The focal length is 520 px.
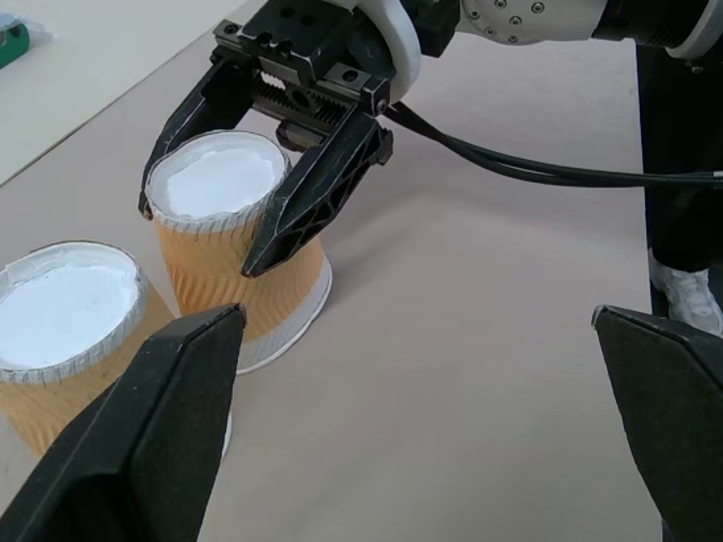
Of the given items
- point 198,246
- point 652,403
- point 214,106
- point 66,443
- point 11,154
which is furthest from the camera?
point 11,154

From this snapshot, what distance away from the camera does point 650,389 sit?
0.269ft

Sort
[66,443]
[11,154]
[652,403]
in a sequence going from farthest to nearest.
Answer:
[11,154]
[652,403]
[66,443]

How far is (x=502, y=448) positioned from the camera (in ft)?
0.66

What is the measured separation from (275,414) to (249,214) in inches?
3.35

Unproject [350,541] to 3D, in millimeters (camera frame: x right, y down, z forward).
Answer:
(-4, 94, 178)

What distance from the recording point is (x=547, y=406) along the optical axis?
0.697ft

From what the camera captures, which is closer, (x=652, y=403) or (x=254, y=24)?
(x=652, y=403)

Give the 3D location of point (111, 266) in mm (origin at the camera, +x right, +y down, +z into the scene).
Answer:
(-80, -1, 170)

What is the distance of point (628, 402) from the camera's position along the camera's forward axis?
0.295ft

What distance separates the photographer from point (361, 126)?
7.68 inches

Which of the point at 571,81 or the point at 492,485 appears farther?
the point at 571,81

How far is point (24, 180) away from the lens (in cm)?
32.9

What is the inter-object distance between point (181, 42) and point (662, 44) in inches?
14.67

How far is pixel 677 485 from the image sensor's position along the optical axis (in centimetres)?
7.5

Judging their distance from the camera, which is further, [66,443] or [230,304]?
[230,304]

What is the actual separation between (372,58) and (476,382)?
0.14 metres

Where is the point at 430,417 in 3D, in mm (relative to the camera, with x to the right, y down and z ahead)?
(28, 60, 212)

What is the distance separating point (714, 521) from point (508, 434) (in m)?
0.14

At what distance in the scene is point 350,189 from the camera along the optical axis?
0.21 meters

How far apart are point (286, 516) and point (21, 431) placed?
9.0 cm

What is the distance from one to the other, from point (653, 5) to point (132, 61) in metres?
0.38

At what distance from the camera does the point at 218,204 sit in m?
0.18
